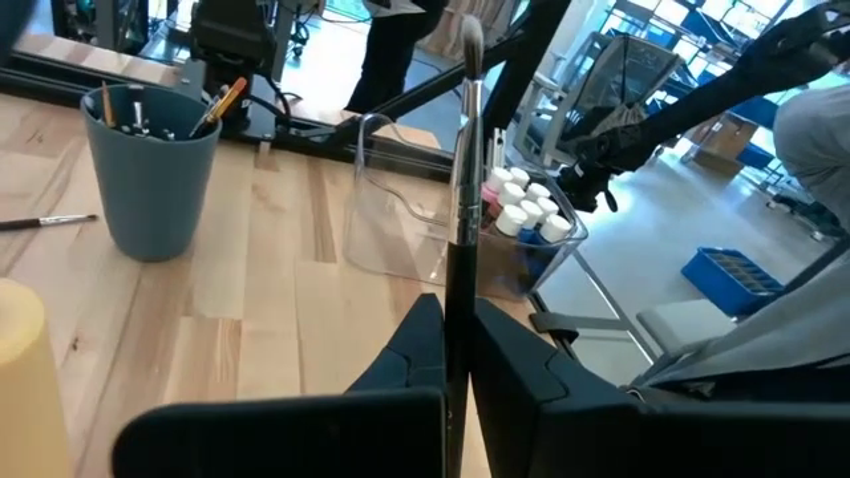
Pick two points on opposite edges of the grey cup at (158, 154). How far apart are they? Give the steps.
True size ≈ 13.1 cm
Opposite edges: (144, 88), (180, 252)
Size in pixels = √((180 − 144)² + (252 − 88)²) = 168 px
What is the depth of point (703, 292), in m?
2.795
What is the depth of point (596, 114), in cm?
195.2
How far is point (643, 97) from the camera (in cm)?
194.2
